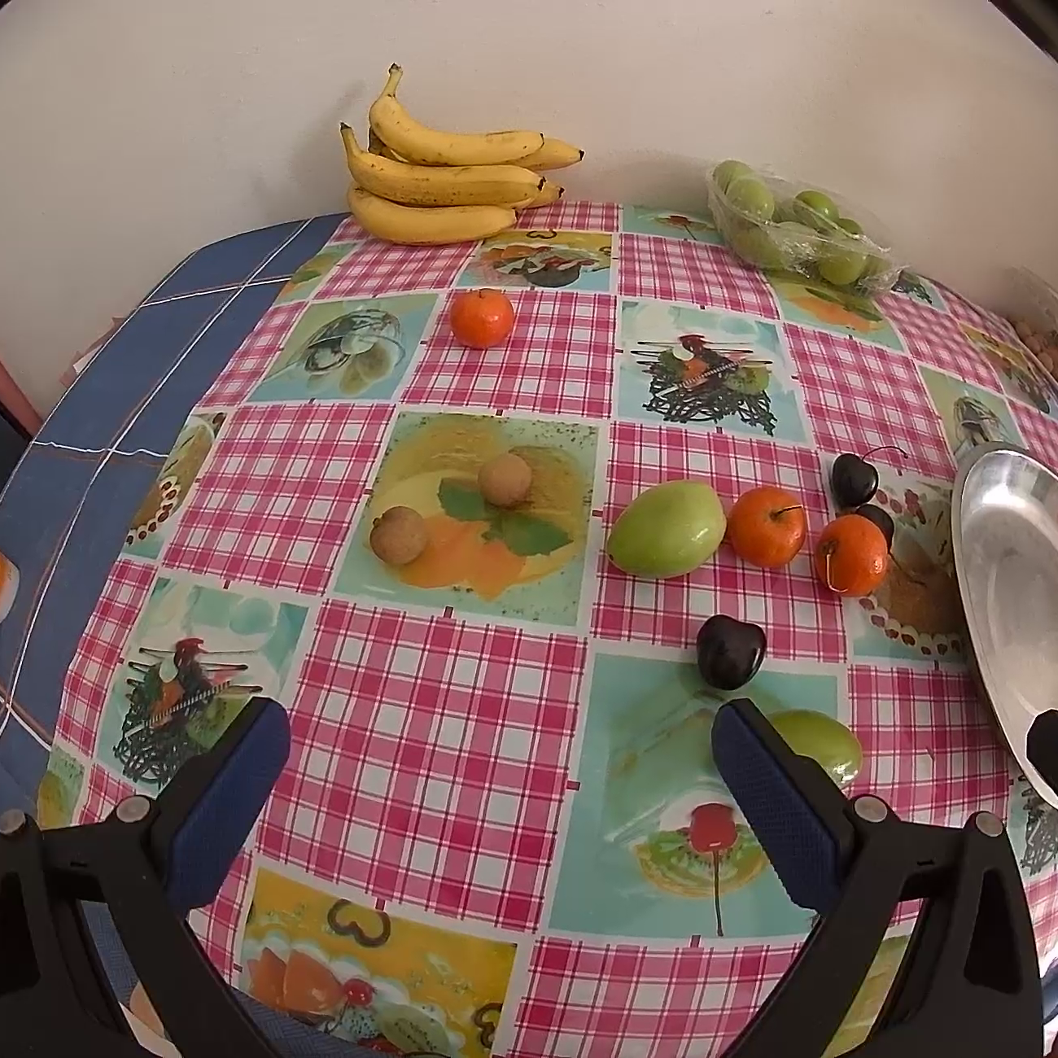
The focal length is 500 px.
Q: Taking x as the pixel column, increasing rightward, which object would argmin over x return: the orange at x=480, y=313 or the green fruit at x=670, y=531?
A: the orange
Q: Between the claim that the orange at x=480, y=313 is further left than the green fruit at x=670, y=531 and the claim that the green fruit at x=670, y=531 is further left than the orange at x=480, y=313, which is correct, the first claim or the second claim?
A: the first claim
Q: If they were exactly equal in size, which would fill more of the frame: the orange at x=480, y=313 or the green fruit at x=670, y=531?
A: the green fruit
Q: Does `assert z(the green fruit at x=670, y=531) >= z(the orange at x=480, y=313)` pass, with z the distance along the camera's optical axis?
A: no
